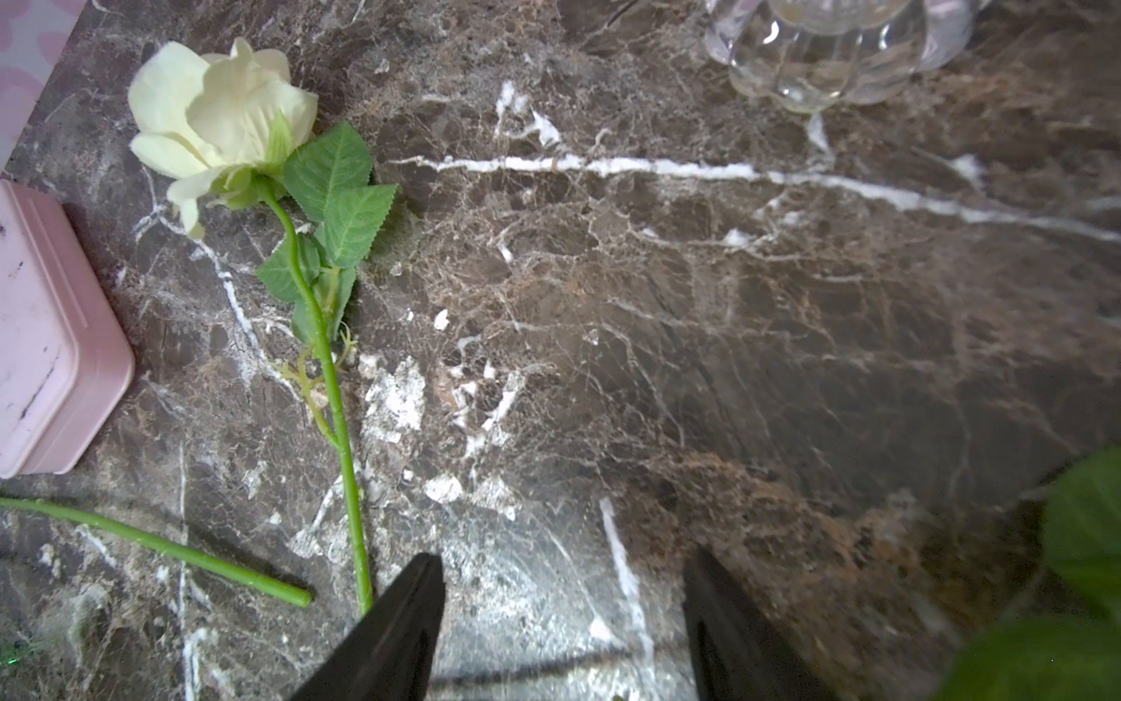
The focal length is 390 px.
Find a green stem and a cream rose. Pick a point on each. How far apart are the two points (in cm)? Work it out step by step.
Green stem: at (298, 597), depth ≈ 17.5 cm
Cream rose: at (223, 118), depth ≈ 18.0 cm
Offset in the image plane ≈ 20.6 cm
Depth offset = 18.0 - 17.5 = 0.5 cm
Straight-line distance = √(offset in the image plane² + depth offset²) = √(20.6² + 0.5²) = 20.6 cm
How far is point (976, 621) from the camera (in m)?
0.111
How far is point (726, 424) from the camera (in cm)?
13.8
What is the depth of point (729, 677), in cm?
7.4
